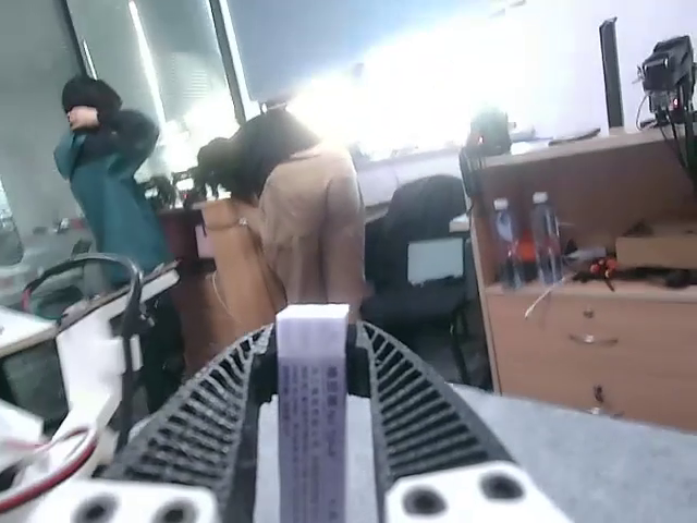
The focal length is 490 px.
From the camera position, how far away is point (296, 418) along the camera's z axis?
0.123 m

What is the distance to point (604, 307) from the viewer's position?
1085mm

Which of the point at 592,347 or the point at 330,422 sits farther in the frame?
the point at 592,347

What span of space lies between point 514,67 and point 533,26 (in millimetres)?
162

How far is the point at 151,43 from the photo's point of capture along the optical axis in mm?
2920

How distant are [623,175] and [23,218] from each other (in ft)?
8.341

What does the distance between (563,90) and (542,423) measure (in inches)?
74.35

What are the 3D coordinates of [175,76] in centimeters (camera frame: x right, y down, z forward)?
(-98.8, -106.6, 295.1)

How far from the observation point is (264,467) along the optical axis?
18.90 inches

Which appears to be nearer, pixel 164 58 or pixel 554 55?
pixel 554 55

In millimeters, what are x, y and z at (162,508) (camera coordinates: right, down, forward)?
(-26, 37, 73)

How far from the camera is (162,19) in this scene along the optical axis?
290.3 cm

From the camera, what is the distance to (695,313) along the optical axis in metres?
0.991

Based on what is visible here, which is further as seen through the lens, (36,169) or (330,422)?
(36,169)

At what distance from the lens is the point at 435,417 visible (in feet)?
0.313

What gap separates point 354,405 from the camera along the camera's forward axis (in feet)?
1.857

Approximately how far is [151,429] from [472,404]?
0.480 m

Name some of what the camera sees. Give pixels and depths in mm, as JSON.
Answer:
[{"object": "eraser", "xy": [313, 426], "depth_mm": 123}]
